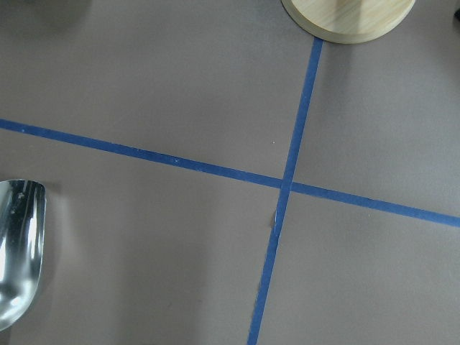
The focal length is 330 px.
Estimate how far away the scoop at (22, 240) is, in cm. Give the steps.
Actual span ~ 13.7 cm
Opposite edges: (22, 314), (23, 180)
Span in the image = sqrt((23 - 22)**2 + (314 - 180)**2) = 134 px
Depth = focal length * actual span / span in the image = 330 * 13.7 / 134 = 33.7 cm
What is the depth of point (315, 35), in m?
0.35
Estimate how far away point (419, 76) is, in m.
0.35
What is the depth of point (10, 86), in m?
0.36
